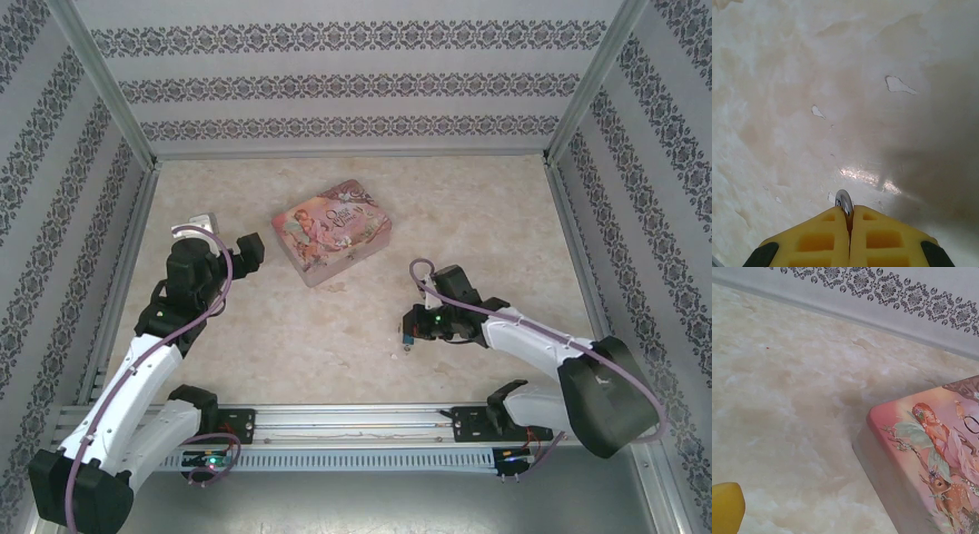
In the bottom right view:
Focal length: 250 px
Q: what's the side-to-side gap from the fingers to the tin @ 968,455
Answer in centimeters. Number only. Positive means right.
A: +12
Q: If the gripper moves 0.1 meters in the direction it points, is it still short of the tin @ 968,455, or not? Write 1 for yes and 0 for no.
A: 1
